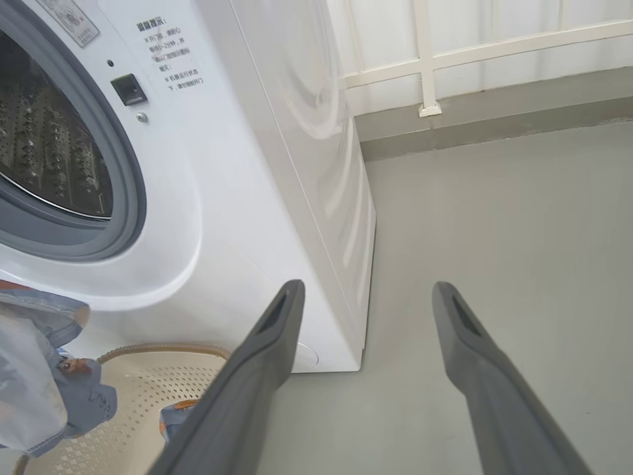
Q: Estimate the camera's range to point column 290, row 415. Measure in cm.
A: 49.9 cm
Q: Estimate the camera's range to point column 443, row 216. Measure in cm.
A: 73.0 cm
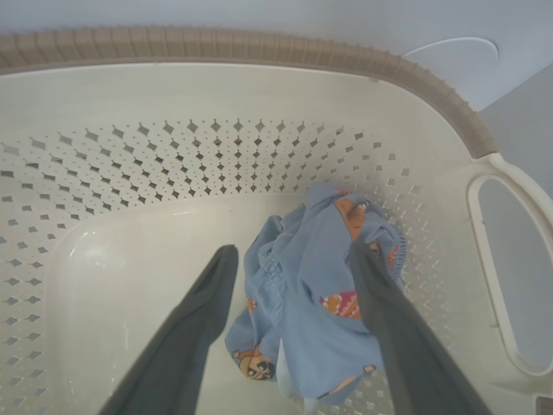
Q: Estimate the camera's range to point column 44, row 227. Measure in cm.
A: 18.6 cm
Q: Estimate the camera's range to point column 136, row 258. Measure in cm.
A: 23.6 cm
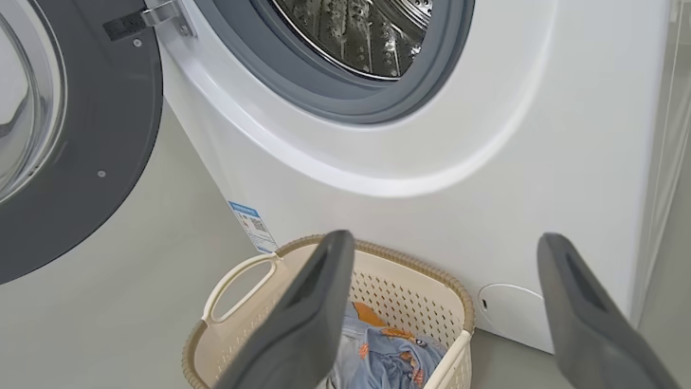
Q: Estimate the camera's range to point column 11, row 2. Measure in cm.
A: 44.6 cm
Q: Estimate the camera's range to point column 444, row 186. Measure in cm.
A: 42.8 cm
